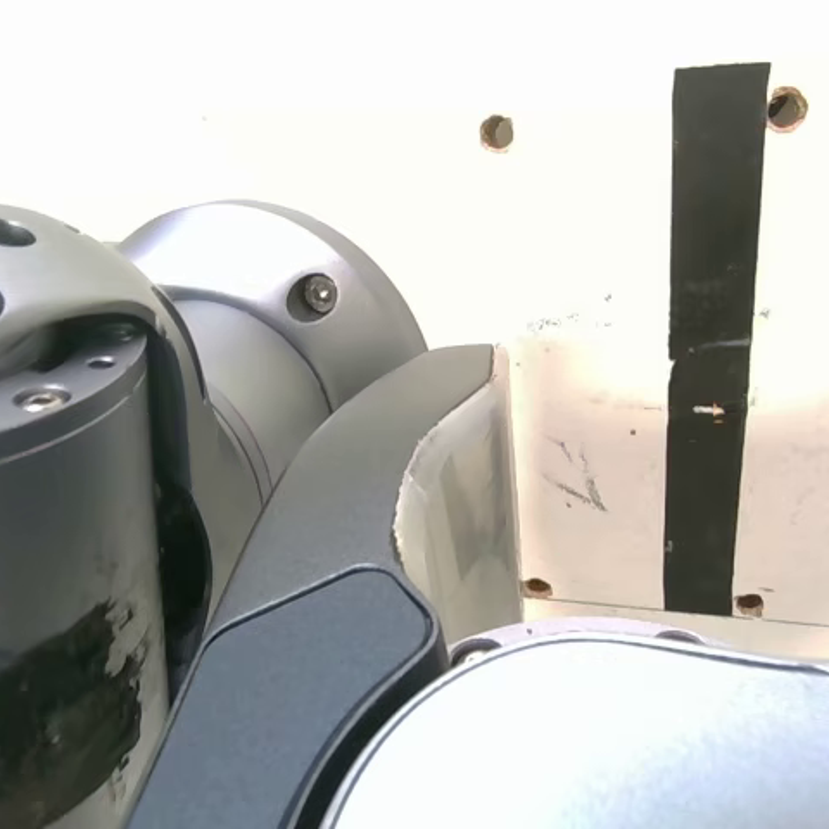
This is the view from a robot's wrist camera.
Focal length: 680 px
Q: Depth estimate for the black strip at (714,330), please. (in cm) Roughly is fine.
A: 17 cm
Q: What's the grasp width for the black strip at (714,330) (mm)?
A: 20 mm
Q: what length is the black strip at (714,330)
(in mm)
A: 149 mm
